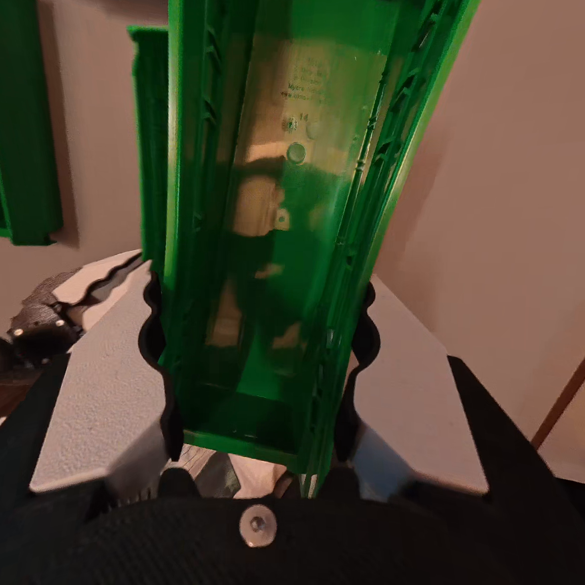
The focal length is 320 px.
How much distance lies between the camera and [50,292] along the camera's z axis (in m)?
0.32

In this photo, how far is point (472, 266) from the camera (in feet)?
1.42

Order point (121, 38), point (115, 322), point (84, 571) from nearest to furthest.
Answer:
point (84, 571)
point (115, 322)
point (121, 38)

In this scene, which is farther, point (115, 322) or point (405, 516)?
point (115, 322)

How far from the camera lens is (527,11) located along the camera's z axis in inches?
13.46

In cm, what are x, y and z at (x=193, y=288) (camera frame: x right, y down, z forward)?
(-5.1, -0.2, 15.6)

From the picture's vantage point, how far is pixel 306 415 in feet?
0.59

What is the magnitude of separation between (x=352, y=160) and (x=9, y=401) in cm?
119.8

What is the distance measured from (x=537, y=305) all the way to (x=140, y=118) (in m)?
0.51

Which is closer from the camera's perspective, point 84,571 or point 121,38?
point 84,571

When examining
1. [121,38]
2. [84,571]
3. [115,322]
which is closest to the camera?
[84,571]

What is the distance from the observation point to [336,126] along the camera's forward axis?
0.19 meters

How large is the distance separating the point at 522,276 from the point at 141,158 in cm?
46.4

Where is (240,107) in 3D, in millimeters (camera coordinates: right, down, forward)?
(-30, -103, 180)

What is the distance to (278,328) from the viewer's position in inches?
8.48

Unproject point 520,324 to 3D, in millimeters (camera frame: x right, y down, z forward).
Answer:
(293, 42, 457)

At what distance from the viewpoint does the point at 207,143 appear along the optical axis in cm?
14.6

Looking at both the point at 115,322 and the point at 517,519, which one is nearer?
the point at 517,519

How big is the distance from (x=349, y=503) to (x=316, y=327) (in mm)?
149

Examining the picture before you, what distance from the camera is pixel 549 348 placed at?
467 millimetres

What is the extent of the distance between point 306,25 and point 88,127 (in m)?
0.35

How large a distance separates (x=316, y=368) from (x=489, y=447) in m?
0.11

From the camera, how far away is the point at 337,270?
17.6 centimetres
